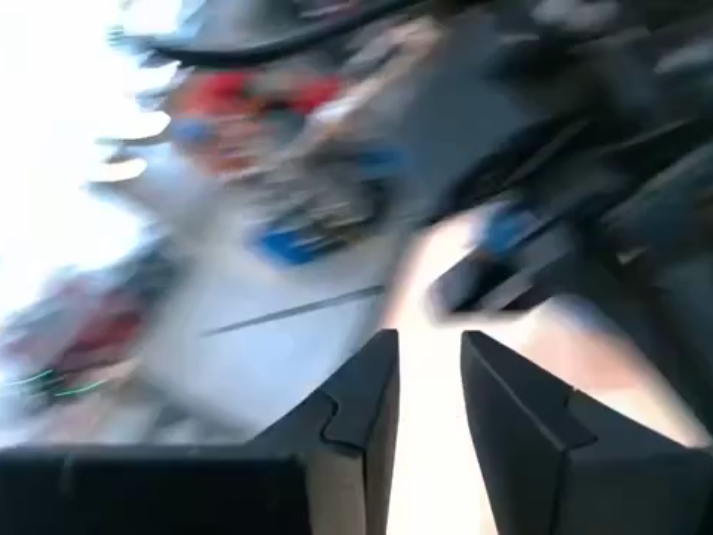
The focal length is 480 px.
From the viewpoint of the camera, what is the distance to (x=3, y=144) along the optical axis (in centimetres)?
284.5

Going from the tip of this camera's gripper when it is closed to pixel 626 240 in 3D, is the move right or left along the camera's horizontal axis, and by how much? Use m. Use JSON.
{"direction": "right", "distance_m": 0.063}

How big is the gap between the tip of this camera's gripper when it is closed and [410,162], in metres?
0.061

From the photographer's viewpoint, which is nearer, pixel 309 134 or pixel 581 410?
pixel 581 410

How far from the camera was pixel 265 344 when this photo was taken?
295.3cm

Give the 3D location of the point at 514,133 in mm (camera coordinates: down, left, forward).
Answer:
(-36, -43, 126)

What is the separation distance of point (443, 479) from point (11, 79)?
336.7 cm

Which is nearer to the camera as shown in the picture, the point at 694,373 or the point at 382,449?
the point at 382,449

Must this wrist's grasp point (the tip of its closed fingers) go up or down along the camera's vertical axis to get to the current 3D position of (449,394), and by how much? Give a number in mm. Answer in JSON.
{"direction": "down", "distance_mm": 101}

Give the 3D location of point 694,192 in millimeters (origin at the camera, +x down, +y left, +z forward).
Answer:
(-21, -96, 130)

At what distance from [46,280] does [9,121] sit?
91.7 centimetres

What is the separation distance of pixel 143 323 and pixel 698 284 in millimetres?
3265

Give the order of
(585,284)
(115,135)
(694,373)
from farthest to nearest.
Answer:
(115,135) → (585,284) → (694,373)

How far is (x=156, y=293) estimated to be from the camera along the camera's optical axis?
10.120ft

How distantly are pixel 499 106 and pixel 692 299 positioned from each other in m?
0.078

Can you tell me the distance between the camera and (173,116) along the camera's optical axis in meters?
2.698

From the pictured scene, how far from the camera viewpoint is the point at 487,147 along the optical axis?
130mm

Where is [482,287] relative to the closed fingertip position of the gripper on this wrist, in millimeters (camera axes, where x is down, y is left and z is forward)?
(-12, -33, 81)

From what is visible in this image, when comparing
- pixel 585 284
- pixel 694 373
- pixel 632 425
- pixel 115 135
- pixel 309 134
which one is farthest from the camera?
pixel 115 135

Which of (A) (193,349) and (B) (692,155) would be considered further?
(A) (193,349)

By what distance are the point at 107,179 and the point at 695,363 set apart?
10.799ft

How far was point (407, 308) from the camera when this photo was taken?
60.5 cm

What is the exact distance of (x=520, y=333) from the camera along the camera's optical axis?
0.428m

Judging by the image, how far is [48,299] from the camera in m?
2.923

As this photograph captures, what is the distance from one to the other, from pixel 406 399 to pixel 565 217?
0.378m

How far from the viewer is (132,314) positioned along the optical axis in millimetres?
3039

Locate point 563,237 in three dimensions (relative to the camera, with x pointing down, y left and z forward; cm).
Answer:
(-1.0, -6.9, 15.6)
